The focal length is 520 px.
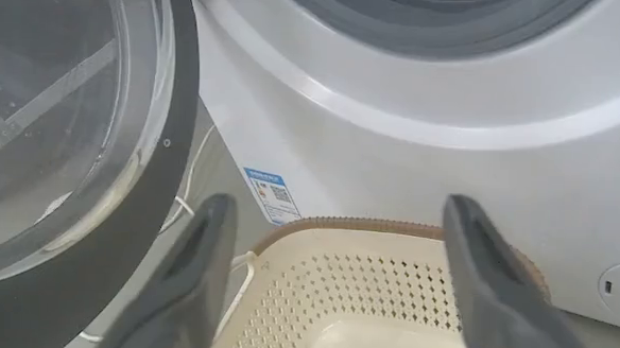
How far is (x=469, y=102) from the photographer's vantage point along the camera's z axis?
42.8 cm

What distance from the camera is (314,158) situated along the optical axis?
583 millimetres

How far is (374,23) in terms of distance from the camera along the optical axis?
0.437 meters

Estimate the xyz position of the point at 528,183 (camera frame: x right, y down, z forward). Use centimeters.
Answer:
(18.1, 0.7, 42.9)

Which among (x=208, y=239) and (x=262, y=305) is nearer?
(x=208, y=239)

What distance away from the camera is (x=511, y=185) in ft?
1.450

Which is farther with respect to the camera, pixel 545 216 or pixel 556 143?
pixel 545 216

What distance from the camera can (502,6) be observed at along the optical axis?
1.193 ft

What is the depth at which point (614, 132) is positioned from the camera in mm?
352

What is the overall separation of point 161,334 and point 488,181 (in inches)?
16.38

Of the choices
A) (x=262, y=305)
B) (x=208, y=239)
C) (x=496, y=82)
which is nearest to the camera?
(x=208, y=239)

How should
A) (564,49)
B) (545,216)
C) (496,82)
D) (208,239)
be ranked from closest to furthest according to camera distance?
(208,239)
(564,49)
(496,82)
(545,216)

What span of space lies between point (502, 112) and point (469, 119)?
31 mm

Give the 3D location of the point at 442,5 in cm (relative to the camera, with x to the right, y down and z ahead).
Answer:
(10.8, -13.9, 42.7)

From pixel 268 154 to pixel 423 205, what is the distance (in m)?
0.204

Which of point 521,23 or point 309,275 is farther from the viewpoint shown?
point 309,275

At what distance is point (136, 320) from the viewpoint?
0.079 metres

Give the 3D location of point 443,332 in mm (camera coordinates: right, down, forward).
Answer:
(144, 173, 562)

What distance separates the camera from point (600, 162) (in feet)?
1.236

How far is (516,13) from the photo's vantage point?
0.356 metres

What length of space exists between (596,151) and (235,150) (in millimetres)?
428

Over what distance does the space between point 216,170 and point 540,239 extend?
2.088ft

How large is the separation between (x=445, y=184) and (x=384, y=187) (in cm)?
7.6
